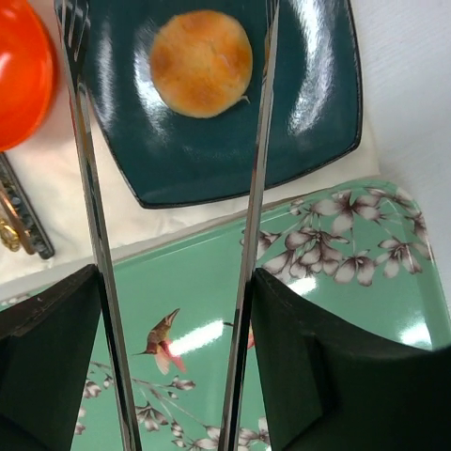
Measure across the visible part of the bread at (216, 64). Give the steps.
Physical size ~ 6.5 cm
Edge pixels: (150, 64), (252, 64)
Apparent size = 252 - 150 = 102 px
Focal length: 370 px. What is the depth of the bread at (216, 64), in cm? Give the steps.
Distance = focal length * physical size / apparent size = 370 * 6.5 / 102 = 23.6 cm
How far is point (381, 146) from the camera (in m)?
0.270
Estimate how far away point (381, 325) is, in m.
0.309
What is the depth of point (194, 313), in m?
0.330
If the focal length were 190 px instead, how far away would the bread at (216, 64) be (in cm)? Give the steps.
Distance = focal length * physical size / apparent size = 190 * 6.5 / 102 = 12.1 cm
